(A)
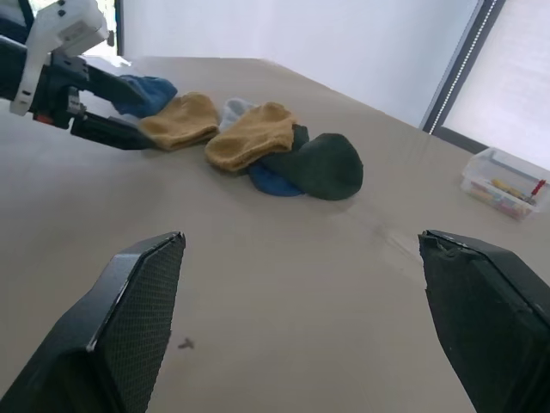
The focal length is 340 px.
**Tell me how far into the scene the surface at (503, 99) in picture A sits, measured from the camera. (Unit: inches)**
Maybe 28.1 inches.

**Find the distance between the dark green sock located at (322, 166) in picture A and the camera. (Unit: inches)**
That's 14.1 inches.

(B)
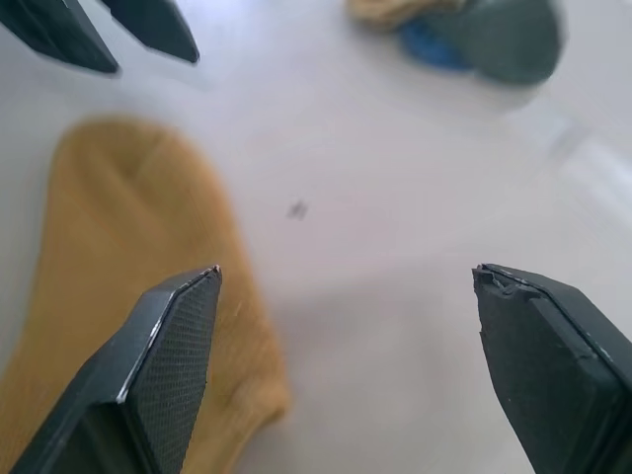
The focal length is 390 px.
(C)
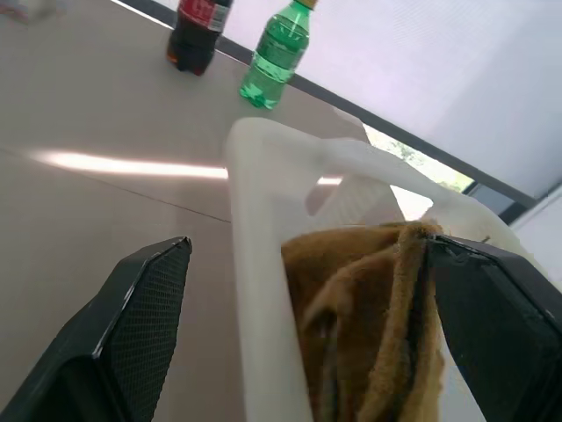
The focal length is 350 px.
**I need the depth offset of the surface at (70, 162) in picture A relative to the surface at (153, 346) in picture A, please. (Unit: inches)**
The surface at (70, 162) in picture A sits 9.7 inches further back.

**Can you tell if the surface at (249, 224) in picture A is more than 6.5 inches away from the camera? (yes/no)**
yes

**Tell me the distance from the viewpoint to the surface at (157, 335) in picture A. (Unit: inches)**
Around 3.1 inches.

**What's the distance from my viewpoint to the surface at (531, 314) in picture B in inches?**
The depth is 2.9 inches.

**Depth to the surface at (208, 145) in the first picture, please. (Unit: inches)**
Depth: 14.8 inches.

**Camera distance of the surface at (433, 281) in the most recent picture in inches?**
Estimated at 3.7 inches.

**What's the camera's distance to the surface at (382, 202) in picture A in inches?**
I'd estimate 15.2 inches.

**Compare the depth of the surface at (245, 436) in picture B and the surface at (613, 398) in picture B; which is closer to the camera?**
It's the surface at (613, 398) in picture B.

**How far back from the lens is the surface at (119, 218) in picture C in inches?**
Estimated at 10.2 inches.

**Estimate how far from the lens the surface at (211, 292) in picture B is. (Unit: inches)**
3.9 inches or so.

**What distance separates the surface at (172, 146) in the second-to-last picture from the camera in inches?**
It's about 7.1 inches away.

